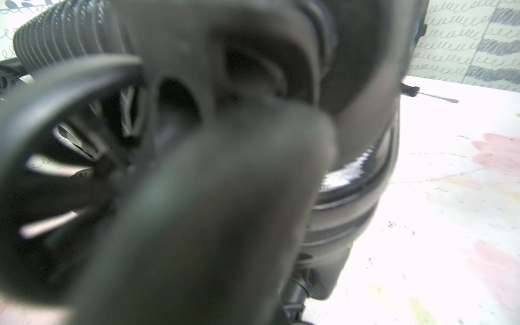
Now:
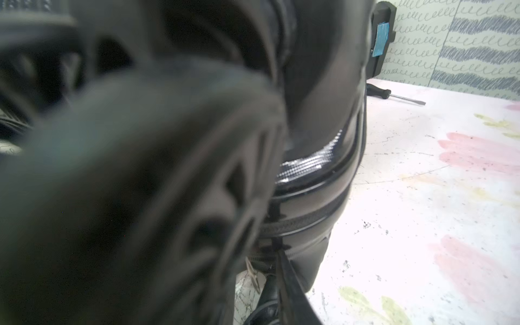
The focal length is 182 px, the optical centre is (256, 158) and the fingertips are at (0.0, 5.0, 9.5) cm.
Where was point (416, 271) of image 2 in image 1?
[444, 274]
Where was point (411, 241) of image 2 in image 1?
[440, 243]
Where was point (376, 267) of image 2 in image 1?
[401, 266]
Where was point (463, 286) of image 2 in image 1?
[496, 291]
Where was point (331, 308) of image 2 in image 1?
[354, 302]
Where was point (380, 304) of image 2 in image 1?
[405, 302]
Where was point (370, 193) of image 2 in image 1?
[395, 193]
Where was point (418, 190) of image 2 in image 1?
[448, 192]
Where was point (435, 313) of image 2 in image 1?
[464, 316]
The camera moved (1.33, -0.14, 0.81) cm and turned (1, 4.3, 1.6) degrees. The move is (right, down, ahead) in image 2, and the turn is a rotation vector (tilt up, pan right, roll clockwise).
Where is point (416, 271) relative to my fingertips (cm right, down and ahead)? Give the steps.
In image 1: (444, 274)
Lens distortion: small
With the camera's turn undone = (444, 274) rotated by (-1, -4.3, -1.6) degrees = (422, 265)
Disparity in x = 422 - 416 = 6 px, too small to triangulate
Estimated depth ~ 16.7 cm
Right of the camera ~ 14.6 cm
Down from the camera ~ 9.7 cm
From the fingertips = (right, down, depth) - fingertips = (14.6, 9.7, 16.7) - (0.0, 5.0, 9.5) = (14.6, 4.7, 7.2) cm
Would the fingertips close on that exact spot? no
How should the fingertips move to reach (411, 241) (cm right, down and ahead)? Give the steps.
In image 1: (440, 243)
Lens distortion: small
With the camera's turn undone = (440, 243) rotated by (-1, -4.3, -1.6) degrees = (418, 236)
Disparity in x = 418 - 411 = 7 px, too small to triangulate
Estimated depth ~ 18.9 cm
Right of the camera ~ 16.1 cm
Down from the camera ~ 8.0 cm
From the fingertips = (right, down, depth) - fingertips = (16.1, 8.0, 18.9) - (0.0, 5.0, 9.5) = (16.1, 3.0, 9.4) cm
Would the fingertips close on that exact spot? no
